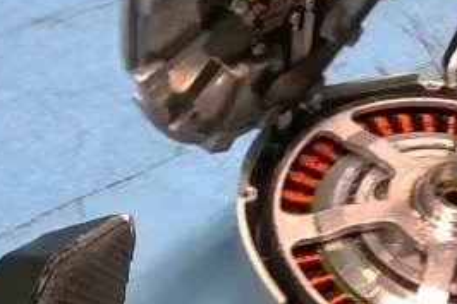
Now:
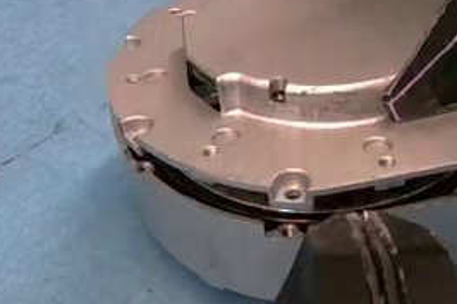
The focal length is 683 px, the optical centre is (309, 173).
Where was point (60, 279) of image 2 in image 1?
[173, 294]
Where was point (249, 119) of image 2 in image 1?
moved
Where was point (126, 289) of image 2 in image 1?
out of view
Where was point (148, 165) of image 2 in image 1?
moved
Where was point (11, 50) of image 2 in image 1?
hidden
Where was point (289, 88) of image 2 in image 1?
moved
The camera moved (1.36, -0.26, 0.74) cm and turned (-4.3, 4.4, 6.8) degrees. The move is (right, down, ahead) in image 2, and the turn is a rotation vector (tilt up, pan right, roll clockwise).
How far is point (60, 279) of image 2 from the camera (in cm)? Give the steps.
In image 1: (173, 294)
Lens distortion: small
With the camera's turn undone = (173, 294) rotated by (4.3, -4.4, -6.8) degrees = (132, 262)
Disparity in x = 132 - 60 = 72 px
Pixels from centre = 132 - 309 = -177 px
Depth = (focal length × move right - pixels from centre × move ahead) / disparity = (683 × 1.36 - (-177) × 0.74) / 72 = (928.88 - (-130.98)) / 72 = 1059.86 / 72 = 14.7 cm
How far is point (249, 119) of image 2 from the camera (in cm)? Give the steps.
In image 1: it moved, so can't triangulate
Depth by eye ≈ 12.8 cm
